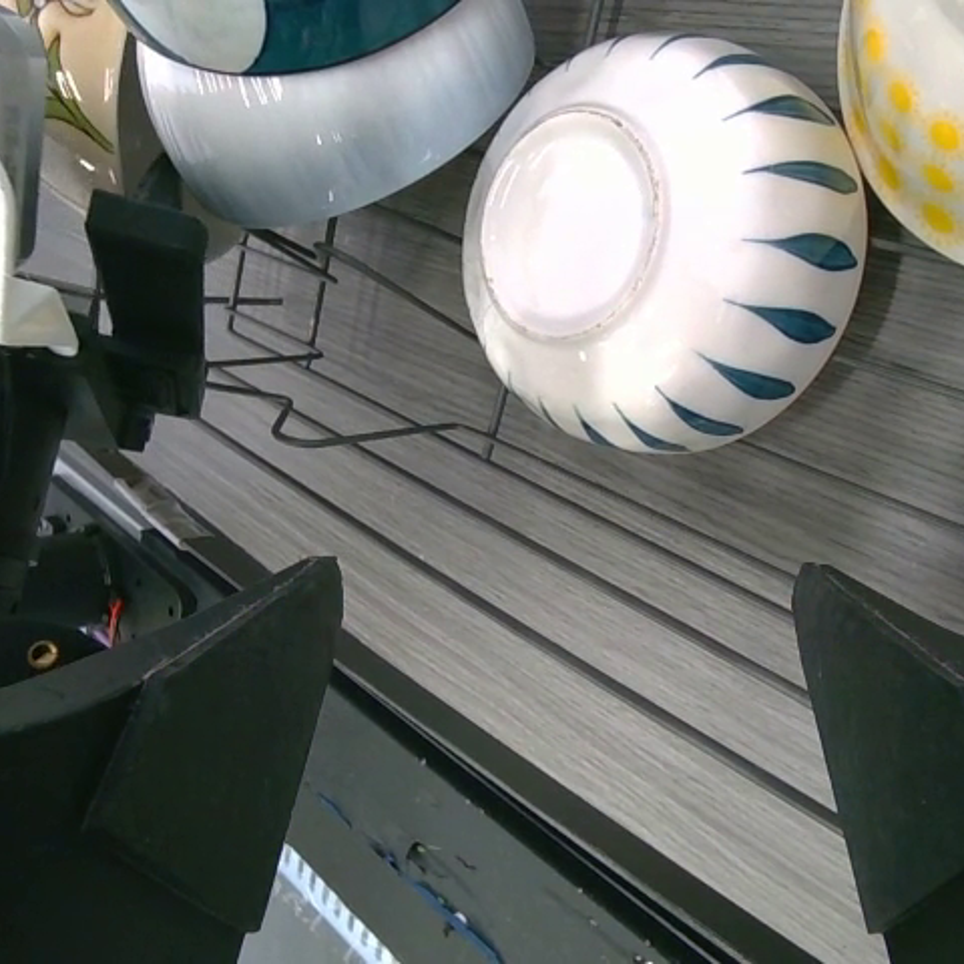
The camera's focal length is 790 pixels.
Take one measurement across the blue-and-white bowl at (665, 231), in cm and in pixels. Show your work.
Actual size ≈ 9.9 cm
Edge pixels: (470, 204), (857, 282)
Size in the image = √((857 − 470)² + (282 − 204)²) = 395 px
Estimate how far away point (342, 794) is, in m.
0.391
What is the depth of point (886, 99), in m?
0.156
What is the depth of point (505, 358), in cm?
20.9
